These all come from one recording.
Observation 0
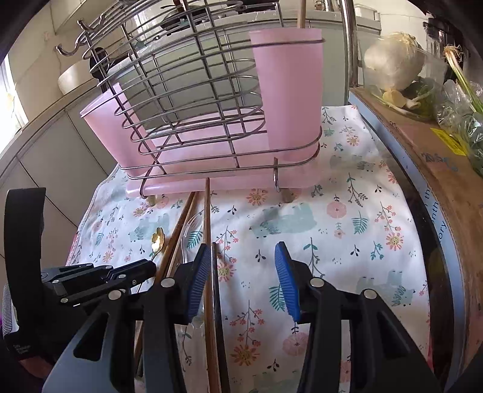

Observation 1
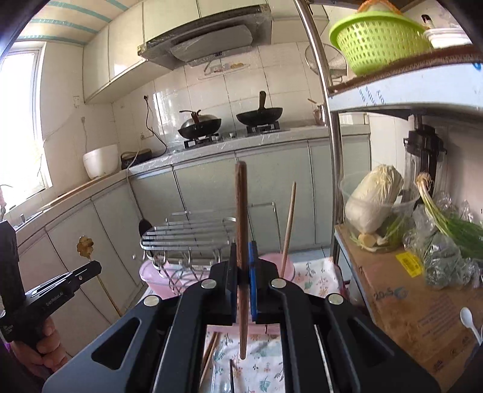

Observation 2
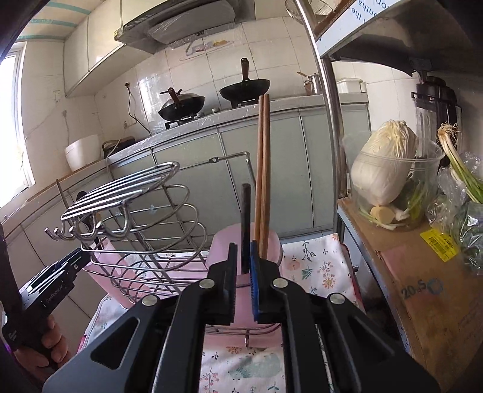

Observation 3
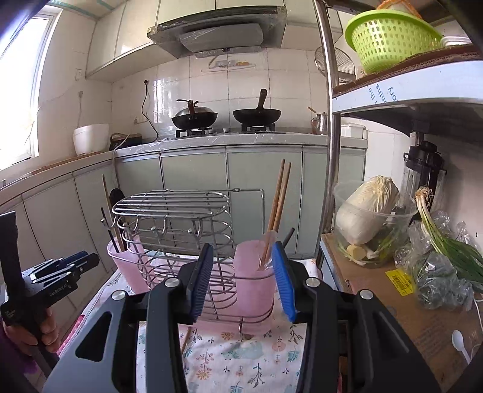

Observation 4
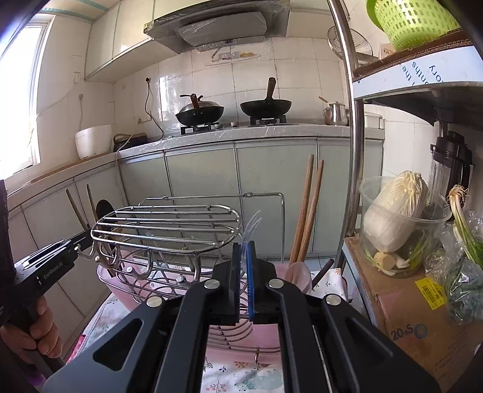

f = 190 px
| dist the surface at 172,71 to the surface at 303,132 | 127.0 centimetres |
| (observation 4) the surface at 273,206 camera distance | 95.6 centimetres |
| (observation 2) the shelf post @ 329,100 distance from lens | 34.4 centimetres |
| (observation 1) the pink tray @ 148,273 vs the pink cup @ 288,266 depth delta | 4.4 centimetres |
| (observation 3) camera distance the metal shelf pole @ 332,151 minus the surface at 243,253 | 21.6 centimetres |
